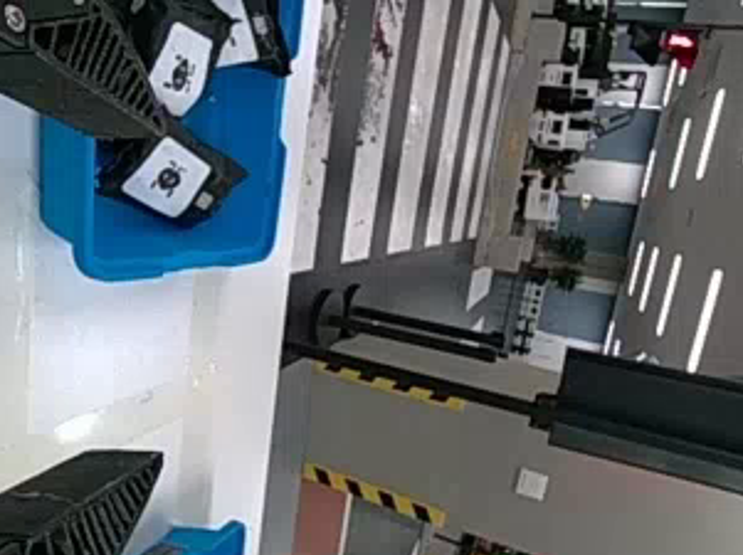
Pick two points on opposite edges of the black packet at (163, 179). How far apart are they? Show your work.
Real span ~ 7.5 cm
Edges: (151, 211), (184, 128)
Span in pixels = sqrt((184 - 151)**2 + (211 - 128)**2) = 89 px
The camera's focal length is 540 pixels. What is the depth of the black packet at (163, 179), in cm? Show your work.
Distance from the camera = focal length * real span / span in pixels = 540 * 7.5 / 89 = 45.5 cm
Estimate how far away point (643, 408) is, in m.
1.617
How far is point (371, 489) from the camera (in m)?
2.745
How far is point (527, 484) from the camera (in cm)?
246.4
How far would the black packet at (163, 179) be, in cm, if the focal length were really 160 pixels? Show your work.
Distance from the camera = focal length * real span / span in pixels = 160 * 7.5 / 89 = 13.5 cm
